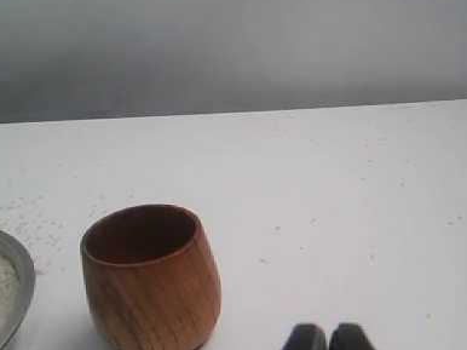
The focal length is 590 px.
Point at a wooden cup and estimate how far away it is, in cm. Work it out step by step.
Pixel: (151, 279)
Edge pixels: (88, 299), (215, 267)
Apparent size = sqrt((215 - 88)**2 + (299 - 267)**2) = 131 px
Real size ~ 7.2 cm
Distance = focal length * real size / apparent size = 590 * 7.2 / 131 = 32.4 cm
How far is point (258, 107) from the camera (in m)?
0.705
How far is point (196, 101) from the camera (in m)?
0.702
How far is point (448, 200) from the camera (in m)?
0.510
